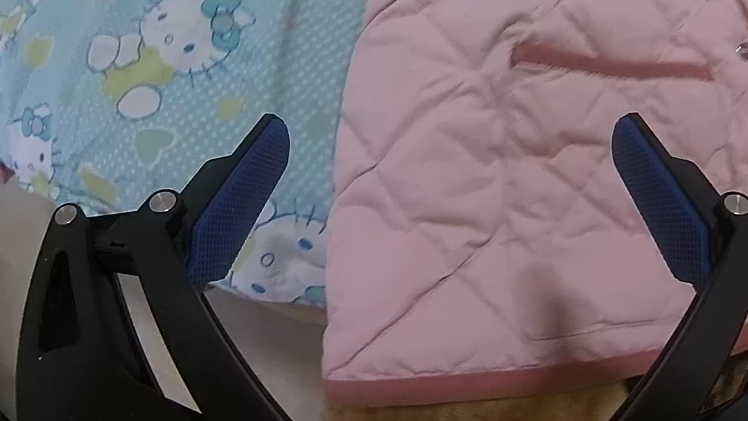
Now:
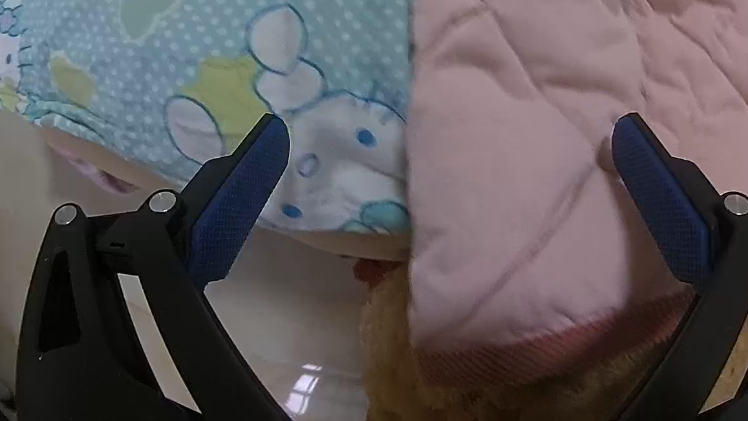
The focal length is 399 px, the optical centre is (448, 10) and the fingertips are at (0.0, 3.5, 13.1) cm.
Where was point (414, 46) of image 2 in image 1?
[334, 186]
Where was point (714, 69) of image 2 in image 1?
[578, 200]
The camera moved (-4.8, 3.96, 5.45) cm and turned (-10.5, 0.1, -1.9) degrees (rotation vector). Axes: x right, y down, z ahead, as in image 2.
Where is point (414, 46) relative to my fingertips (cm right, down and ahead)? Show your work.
Match in image 1: (334, 186)
Lens distortion: too large to triangulate
Depth ≈ 13.6 cm
Right of the camera = (x - centre x) * depth / focal length = (414 - 448) * 13.6 / 399 = -1.2 cm
Down from the camera = (y - centre y) * depth / focal length = (46 - 10) * 13.6 / 399 = 1.2 cm
Offset = (right, down, depth) - fingertips = (-1.2, 1.2, 13.6) - (0.0, 3.5, 13.1) = (-1.2, -2.3, 0.5) cm
Between the fingers? no
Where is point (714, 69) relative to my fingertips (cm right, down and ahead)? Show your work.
Match in image 1: (578, 200)
Lens distortion: too large to triangulate
Depth ≈ 13.6 cm
Right of the camera ≈ 10.9 cm
Down from the camera ≈ 2.4 cm
Offset = (right, down, depth) - fingertips = (10.9, 2.4, 13.6) - (0.0, 3.5, 13.1) = (10.9, -1.1, 0.5) cm
Between the fingers? no
